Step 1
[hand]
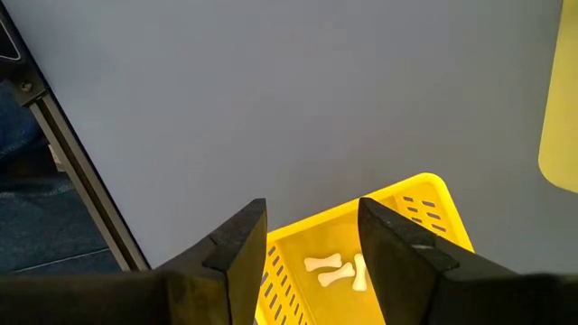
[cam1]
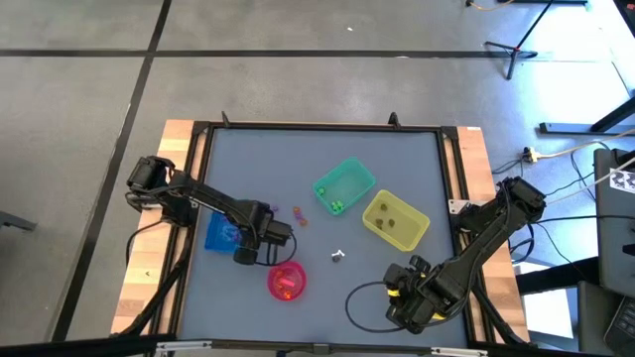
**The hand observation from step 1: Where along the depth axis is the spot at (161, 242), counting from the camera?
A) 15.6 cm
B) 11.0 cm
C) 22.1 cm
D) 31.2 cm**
C

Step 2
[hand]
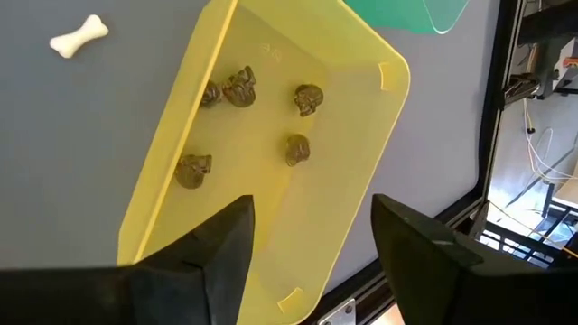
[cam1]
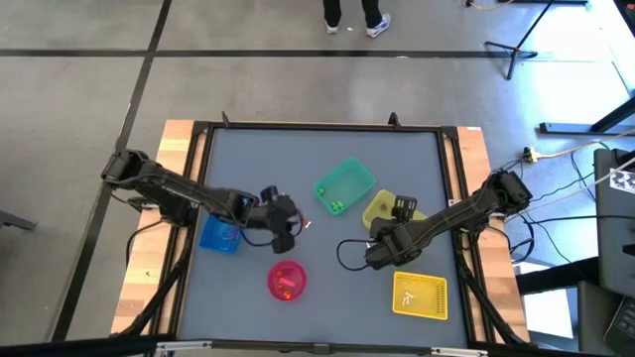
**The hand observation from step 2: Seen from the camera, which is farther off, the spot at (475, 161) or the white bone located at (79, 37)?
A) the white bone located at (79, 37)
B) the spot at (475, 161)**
B

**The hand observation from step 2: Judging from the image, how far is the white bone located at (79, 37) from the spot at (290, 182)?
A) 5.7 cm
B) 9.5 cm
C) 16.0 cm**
C

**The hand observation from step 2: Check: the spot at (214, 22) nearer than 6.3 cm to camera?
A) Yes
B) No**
B

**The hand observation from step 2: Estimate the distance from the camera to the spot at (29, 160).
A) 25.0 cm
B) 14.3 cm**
B

